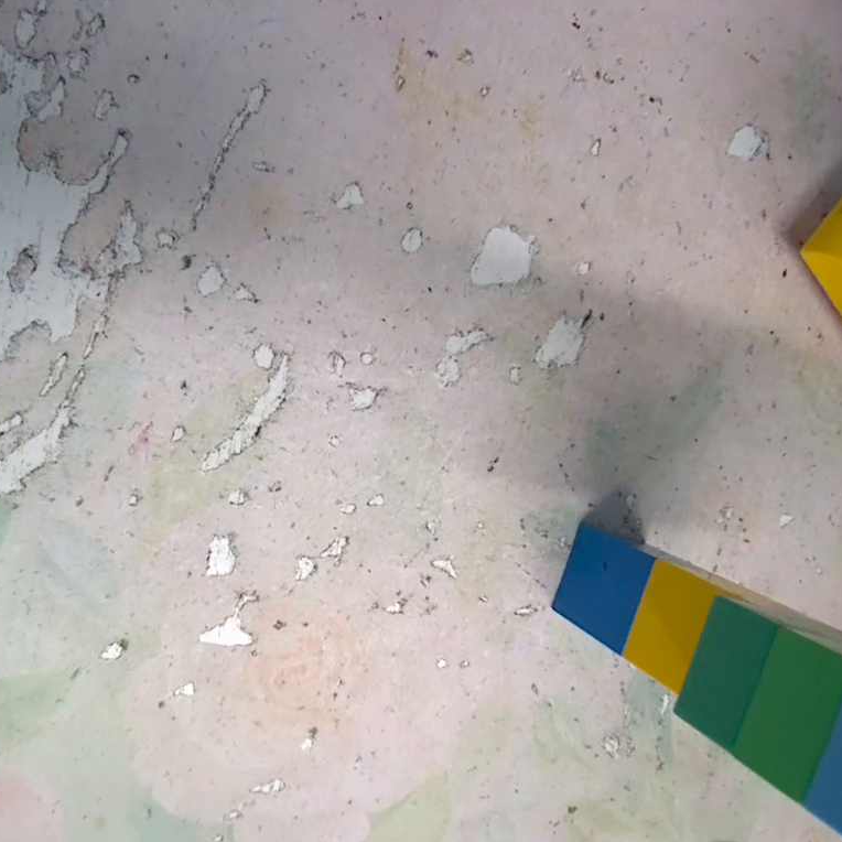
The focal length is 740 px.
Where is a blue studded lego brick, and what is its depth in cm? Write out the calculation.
Location: (601, 590)
Endpoints: (586, 631), (618, 539)
Size in pixels = √((618 - 586)² + (631 - 539)²) = 97 px
Physical size ≈ 3.1 cm
Depth = focal length · physical size / size in pixels = 740 · 3.1 / 97 = 23.6 cm
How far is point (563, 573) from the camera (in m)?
0.267
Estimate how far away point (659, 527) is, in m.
0.278
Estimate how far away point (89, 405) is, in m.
0.210
